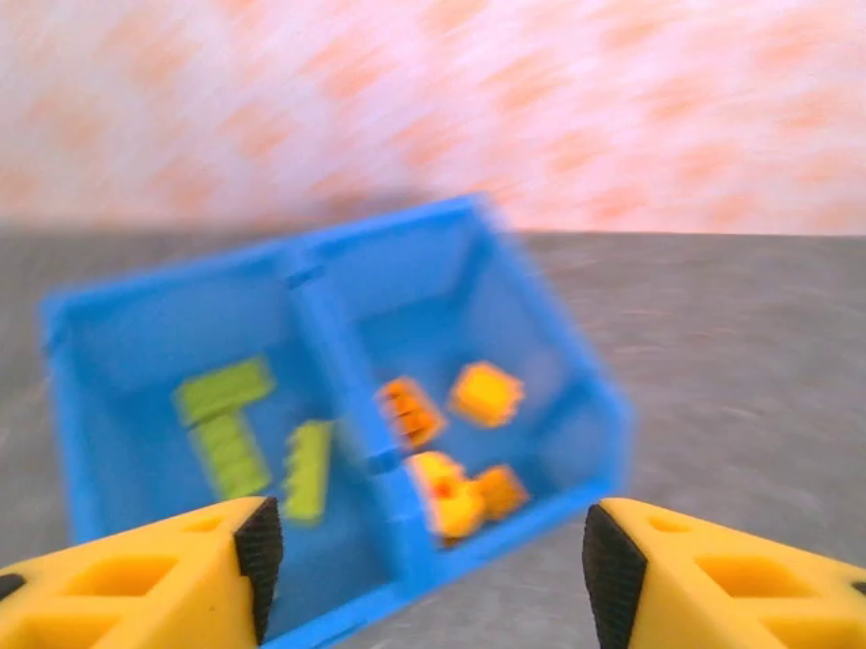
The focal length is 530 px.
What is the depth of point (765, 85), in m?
0.464
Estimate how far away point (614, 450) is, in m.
0.345
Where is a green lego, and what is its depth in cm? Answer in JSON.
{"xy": [307, 459], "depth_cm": 36.1}
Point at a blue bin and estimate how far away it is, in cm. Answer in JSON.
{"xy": [420, 294], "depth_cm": 47.9}
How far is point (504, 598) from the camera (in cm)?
36.6
